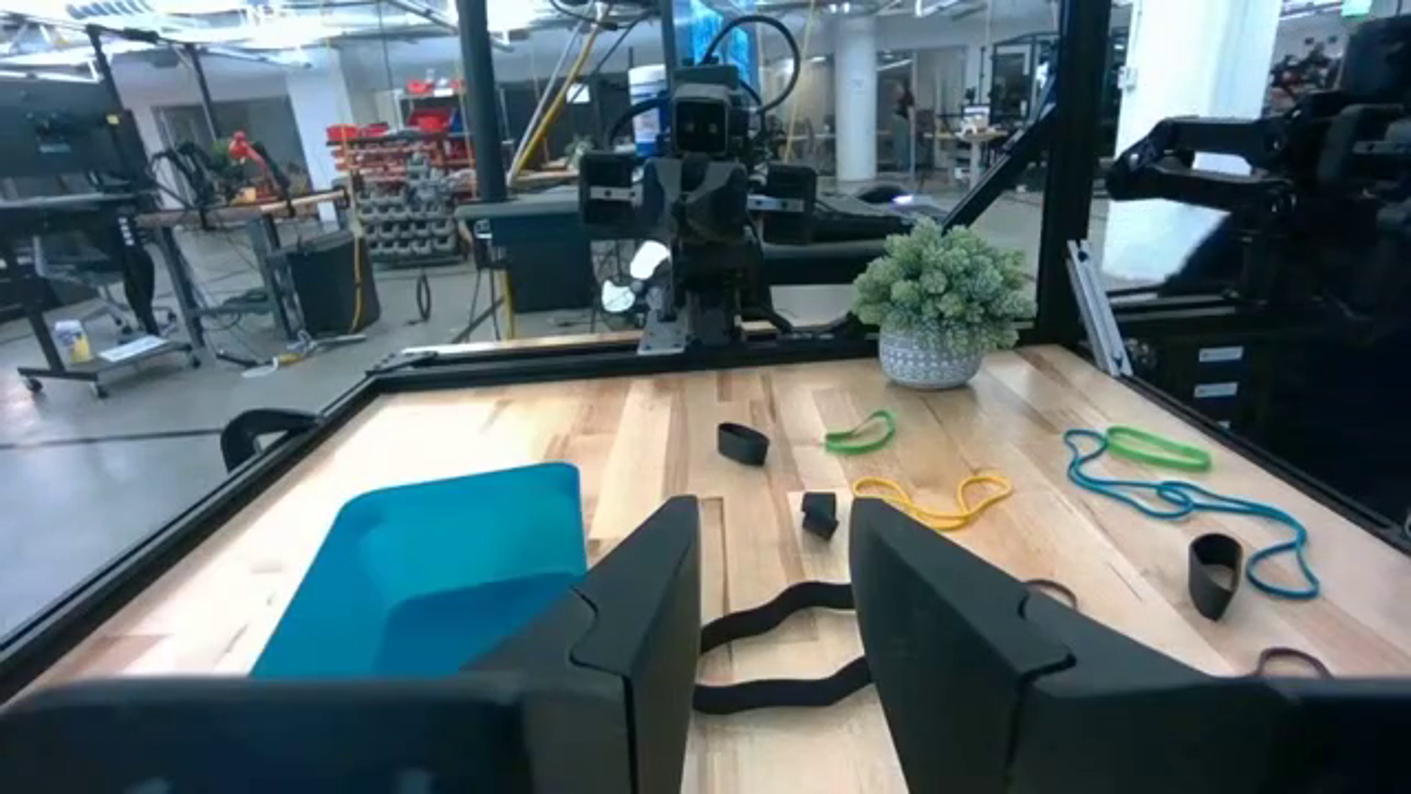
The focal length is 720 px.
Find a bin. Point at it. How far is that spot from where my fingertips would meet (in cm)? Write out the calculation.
Where the fingertips would meet: pixel (778, 529), depth ≈ 11.0 cm
Bin: pixel (431, 585), depth ≈ 34.5 cm
Ahead = object depth - fingertip depth = 34.5 - 11.0 = 23.5 cm
Right of the fingertips ≈ -14.6 cm
Down from the fingertips ≈ 6.9 cm
Distance = √(ahead² + right² + down²) = √(23.5² + (-14.6)² + 6.9²) = 28.5 cm
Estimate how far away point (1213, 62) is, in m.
2.752
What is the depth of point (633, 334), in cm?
63.2
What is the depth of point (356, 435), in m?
0.499
